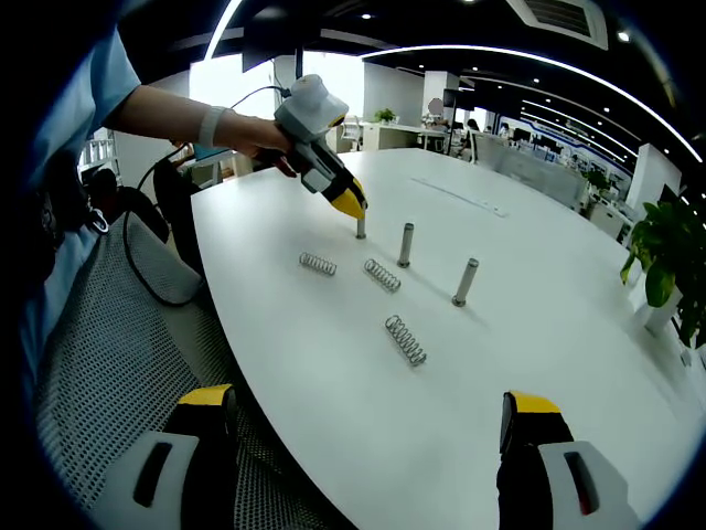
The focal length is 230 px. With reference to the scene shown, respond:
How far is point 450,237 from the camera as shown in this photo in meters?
0.370

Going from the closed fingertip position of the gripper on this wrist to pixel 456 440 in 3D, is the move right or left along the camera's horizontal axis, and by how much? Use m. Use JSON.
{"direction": "right", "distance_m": 0.068}

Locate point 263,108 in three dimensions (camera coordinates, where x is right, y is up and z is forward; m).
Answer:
(-1.770, 3.052, 3.025)

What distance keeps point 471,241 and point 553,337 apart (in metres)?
0.212

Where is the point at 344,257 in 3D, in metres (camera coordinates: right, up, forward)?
(-0.025, 0.032, 0.313)

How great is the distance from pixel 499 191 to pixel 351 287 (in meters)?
0.674

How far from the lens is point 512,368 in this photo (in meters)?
0.187

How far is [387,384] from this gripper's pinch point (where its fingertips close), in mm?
63

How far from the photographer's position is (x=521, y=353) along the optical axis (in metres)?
0.200

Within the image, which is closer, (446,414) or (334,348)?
(446,414)

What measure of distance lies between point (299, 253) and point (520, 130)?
214.84 inches

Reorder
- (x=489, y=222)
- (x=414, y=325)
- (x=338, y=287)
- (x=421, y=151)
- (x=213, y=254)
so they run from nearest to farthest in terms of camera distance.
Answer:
(x=414, y=325), (x=338, y=287), (x=213, y=254), (x=489, y=222), (x=421, y=151)

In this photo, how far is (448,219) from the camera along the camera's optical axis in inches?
16.86

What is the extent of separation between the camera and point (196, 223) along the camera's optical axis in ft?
1.329

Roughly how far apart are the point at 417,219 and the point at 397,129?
384.6 centimetres

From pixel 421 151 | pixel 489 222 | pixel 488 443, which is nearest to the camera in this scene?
pixel 488 443

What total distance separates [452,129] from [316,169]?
12.409ft

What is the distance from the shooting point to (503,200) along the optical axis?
57.5 cm

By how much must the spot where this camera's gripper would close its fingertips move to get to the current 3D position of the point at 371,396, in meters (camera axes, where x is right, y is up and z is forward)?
(0.002, -0.031, 0.047)

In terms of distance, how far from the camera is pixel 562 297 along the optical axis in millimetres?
266

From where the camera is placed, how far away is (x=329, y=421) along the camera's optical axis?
155 millimetres

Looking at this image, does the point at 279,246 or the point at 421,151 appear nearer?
the point at 279,246

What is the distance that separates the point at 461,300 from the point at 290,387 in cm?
19.9

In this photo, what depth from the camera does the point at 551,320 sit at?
0.232 meters

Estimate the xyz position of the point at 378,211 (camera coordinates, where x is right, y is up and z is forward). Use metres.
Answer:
(0.030, 0.134, 0.434)

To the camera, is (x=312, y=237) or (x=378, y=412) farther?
(x=312, y=237)

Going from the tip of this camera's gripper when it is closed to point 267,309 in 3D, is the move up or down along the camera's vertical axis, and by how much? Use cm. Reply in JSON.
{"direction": "up", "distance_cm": 3.1}
